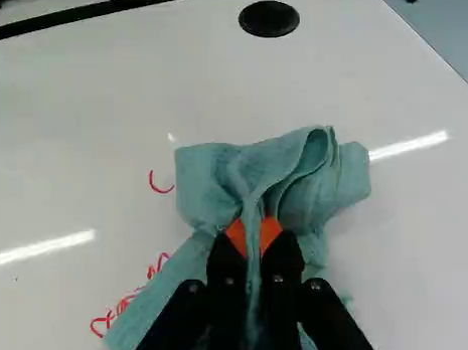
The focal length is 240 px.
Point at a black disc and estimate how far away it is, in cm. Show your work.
Location: (266, 18)
Edges: (239, 19), (299, 19)
Span in the image = 299 - 239 = 60 px
True span: about 9.0 cm
Distance = focal length * true span / span in the image = 240 * 9.0 / 60 = 36.0 cm
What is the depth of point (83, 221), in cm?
22.3
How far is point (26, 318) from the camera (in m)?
0.19
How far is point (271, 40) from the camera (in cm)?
33.6
